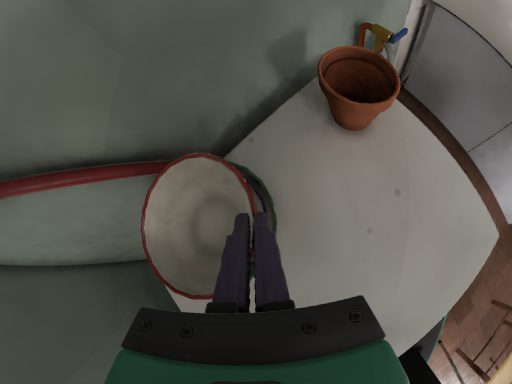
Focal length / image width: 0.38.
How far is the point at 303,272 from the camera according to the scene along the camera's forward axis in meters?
0.264

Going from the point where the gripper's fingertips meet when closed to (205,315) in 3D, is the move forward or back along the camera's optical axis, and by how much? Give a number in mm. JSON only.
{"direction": "back", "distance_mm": 113}

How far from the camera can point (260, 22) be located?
20.6 cm

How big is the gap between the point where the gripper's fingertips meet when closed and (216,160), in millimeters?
66

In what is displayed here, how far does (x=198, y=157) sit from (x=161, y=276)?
0.137m

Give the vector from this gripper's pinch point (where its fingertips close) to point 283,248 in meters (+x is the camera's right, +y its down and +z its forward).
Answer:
(0.044, 0.059, 0.113)

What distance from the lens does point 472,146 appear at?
21.89 inches

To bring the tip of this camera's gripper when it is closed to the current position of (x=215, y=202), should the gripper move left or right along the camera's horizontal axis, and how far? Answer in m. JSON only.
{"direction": "left", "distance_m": 0.047}

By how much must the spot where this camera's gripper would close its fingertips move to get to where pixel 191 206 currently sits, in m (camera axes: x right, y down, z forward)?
(-0.080, -0.006, 0.077)

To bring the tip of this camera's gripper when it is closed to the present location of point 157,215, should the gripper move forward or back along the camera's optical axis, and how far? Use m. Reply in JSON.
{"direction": "forward", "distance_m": 0.055}

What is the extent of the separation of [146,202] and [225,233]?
0.339 feet

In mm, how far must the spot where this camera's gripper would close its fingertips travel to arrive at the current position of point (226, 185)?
68

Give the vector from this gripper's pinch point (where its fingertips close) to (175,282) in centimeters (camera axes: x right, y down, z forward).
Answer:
(-8.5, 7.4, 2.0)

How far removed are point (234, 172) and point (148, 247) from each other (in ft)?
0.460

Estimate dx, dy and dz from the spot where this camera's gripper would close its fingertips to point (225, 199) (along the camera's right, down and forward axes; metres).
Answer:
(-0.033, -0.016, 0.068)

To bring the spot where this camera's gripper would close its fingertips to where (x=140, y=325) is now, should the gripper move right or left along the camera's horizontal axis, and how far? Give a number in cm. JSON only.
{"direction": "left", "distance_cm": 3.5}

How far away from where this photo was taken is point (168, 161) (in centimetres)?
29.2

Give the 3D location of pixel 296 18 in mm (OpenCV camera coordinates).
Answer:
(66, -284, 226)

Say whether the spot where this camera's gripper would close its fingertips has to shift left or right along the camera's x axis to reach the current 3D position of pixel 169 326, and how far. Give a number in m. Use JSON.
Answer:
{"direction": "left", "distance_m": 0.024}

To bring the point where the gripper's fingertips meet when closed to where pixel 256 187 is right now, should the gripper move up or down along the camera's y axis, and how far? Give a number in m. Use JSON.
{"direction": "up", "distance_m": 0.031}
